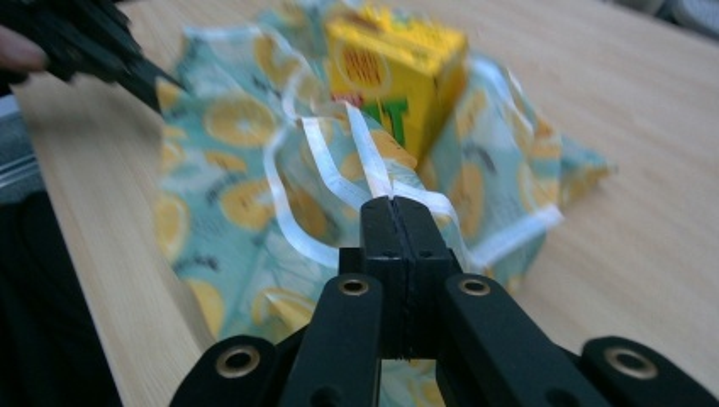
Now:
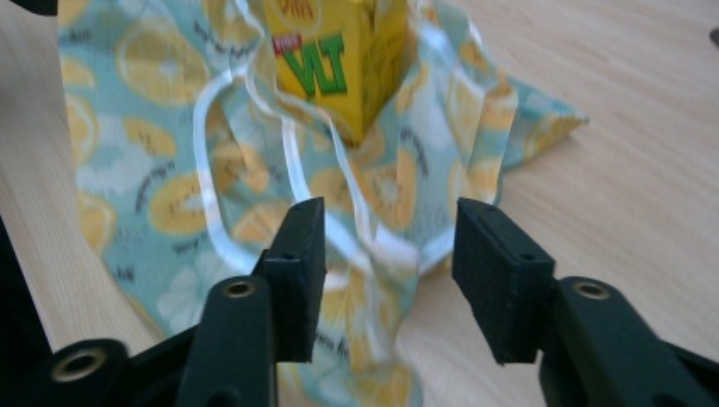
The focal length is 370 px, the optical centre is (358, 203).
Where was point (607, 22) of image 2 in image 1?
[630, 82]
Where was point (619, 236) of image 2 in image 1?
[654, 291]
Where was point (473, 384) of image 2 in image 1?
out of view
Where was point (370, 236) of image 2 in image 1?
moved
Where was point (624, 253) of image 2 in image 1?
[660, 308]
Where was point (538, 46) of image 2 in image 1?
[566, 102]
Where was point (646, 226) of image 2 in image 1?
[680, 282]
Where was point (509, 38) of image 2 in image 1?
[539, 93]
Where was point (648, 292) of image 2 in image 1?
[687, 349]
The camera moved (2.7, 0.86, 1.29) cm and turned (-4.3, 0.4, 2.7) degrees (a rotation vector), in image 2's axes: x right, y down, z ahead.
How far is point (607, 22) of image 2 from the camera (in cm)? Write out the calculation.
Match in image 1: (630, 82)
Lens distortion: small
With the camera's turn undone = (630, 82) rotated by (4.3, -0.4, -2.7) degrees = (627, 38)
Parallax in x = 627 − 607 = 20 px
Pixels from centre = 627 − 358 = 269 px
Depth = (focal length × move right − pixels from centre × move ahead) / parallax = (370 × 2.7 − 269 × 1.29) / 20 = (999 − 347.01) / 20 = 651.99 / 20 = 32.6 cm
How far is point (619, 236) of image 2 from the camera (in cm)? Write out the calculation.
Match in image 1: (654, 291)
Lens distortion: small
With the camera's turn undone = (654, 291) rotated by (4.3, -0.4, -2.7) degrees = (649, 248)
Parallax in x = 649 − 619 = 30 px
Pixels from centre = 649 − 358 = 291 px
Depth = (focal length × move right − pixels from centre × move ahead) / parallax = (370 × 2.7 − 291 × 1.29) / 30 = (999 − 375.39) / 30 = 623.61 / 30 = 20.8 cm
